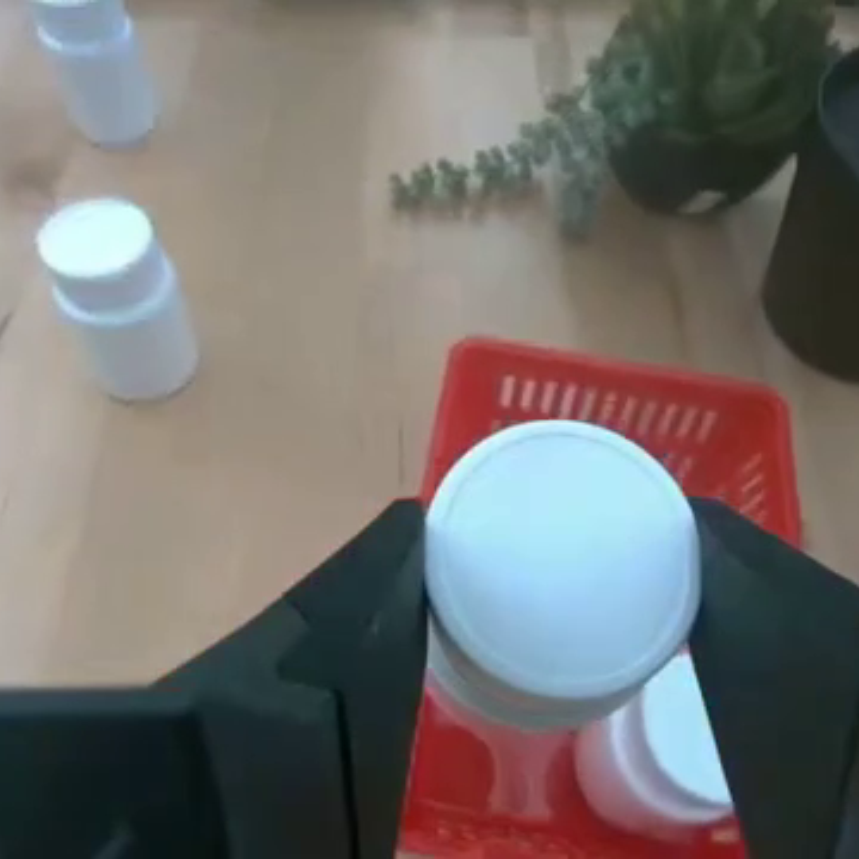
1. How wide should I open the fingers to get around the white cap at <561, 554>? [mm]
33 millimetres.
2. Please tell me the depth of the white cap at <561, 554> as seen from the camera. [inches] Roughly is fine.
4 inches.
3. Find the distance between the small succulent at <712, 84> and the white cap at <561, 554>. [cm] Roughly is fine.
28 centimetres.
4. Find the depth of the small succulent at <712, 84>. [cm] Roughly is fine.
31 centimetres.
